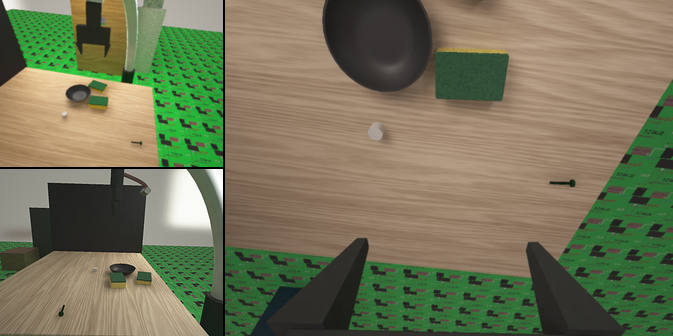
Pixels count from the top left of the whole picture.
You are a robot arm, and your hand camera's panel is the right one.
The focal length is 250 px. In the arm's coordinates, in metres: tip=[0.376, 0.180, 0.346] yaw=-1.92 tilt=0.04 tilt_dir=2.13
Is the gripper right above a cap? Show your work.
Cap: at (376, 131)
Spot straight below the gripper: (455, 90)
Offset right in the image ≈ -0.127 m
Offset up in the image ≈ -0.075 m
Image right, in the arm's axes = (cos(yaw), sin(yaw)) = (cos(-1.92), sin(-1.92)) = (-0.342, -0.940)
Image up, in the arm's axes = (-sin(yaw), cos(yaw)) = (0.940, -0.342)
Move = offset right · image right + offset up · image up = -0.127 · (-0.342, -0.940) + (-0.075) · (0.940, -0.342) = (-0.027, 0.145) m
Target = tip + move = (0.376, 0.180) + (-0.027, 0.145) = (0.349, 0.325) m
Distance to move = √((-0.027)² + 0.145²) = 0.147 m
Lined up (within 0.02 m)? 0.147 ≥ 0.02, so no
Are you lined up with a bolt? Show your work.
Bolt: at (571, 182)
Spot straight below the gripper: (455, 90)
Offset right in the image ≈ 0.221 m
Offset up in the image ≈ -0.177 m
Image right, in the arm's axes = (cos(yaw), sin(yaw)) = (cos(-1.92), sin(-1.92)) = (-0.342, -0.940)
Image up, in the arm's axes = (-sin(yaw), cos(yaw)) = (0.940, -0.342)
Move = offset right · image right + offset up · image up = 0.221 · (-0.342, -0.940) + (-0.177) · (0.940, -0.342) = (-0.242, -0.147) m
Target = tip + move = (0.376, 0.180) + (-0.242, -0.147) = (0.134, 0.033) m
Distance to move = √((-0.242)² + (-0.147)²) = 0.283 m
Lined up (within 0.02 m)? 0.283 ≥ 0.02, so no
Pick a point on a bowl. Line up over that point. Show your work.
Bowl: at (378, 40)
Spot straight below the gripper: (455, 90)
Offset right in the image ≈ -0.108 m
Offset up in the image ≈ 0.055 m
Image right, in the arm's axes = (cos(yaw), sin(yaw)) = (cos(-1.92), sin(-1.92)) = (-0.342, -0.940)
Image up, in the arm's axes = (-sin(yaw), cos(yaw)) = (0.940, -0.342)
Move = offset right · image right + offset up · image up = -0.108 · (-0.342, -0.940) + 0.055 · (0.940, -0.342) = (0.089, 0.083) m
Target = tip + move = (0.376, 0.180) + (0.089, 0.083) = (0.465, 0.263) m
Distance to move = √(0.089² + 0.083²) = 0.122 m
Lined up to begin with (within 0.02 m)? 0.122 ≥ 0.02, so no
